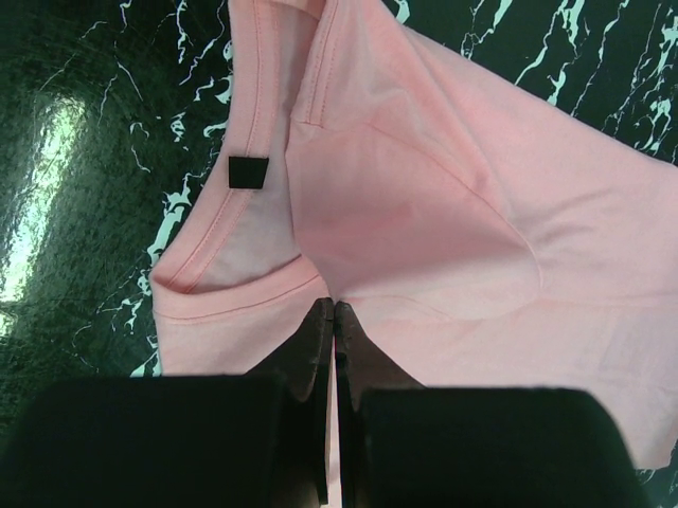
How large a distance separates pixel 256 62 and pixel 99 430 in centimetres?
19.8

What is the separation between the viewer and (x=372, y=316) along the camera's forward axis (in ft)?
0.903

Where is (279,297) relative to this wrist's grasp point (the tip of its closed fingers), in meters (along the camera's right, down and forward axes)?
(-0.034, 0.004, 0.090)

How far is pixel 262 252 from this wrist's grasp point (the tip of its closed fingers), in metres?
0.092

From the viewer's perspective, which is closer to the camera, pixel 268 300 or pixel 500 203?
pixel 268 300

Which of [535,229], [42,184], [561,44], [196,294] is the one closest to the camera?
[42,184]

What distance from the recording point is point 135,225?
200mm

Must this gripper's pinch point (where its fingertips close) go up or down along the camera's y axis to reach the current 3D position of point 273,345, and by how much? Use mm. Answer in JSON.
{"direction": "down", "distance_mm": 33}

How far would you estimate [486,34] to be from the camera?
0.244 meters

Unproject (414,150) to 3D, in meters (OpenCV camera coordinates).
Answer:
(0.044, -0.064, 0.246)

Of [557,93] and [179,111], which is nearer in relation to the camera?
[179,111]

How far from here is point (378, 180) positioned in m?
0.244

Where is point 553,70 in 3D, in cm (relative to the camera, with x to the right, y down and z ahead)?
(14.1, -12.5, 27.1)

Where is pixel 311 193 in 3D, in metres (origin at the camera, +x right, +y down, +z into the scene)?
(-0.016, -0.036, 0.231)

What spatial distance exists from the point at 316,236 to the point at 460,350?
0.153m

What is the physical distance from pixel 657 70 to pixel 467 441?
1.290 ft

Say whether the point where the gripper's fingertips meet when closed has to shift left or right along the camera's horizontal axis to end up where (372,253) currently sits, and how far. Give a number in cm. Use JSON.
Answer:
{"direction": "right", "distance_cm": 2.1}

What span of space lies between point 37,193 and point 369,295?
0.181 meters

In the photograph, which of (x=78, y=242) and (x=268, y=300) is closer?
(x=78, y=242)

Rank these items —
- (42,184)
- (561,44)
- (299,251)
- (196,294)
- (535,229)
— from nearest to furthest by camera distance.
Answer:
(42,184), (196,294), (299,251), (561,44), (535,229)

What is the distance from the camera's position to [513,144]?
27.3 centimetres

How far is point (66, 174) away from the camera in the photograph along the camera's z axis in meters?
0.183

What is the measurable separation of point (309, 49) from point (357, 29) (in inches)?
0.99

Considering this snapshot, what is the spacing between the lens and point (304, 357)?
91 millimetres

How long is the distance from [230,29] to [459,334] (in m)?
0.246

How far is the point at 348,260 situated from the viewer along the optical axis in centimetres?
24.6

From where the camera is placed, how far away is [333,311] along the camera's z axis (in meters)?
0.129
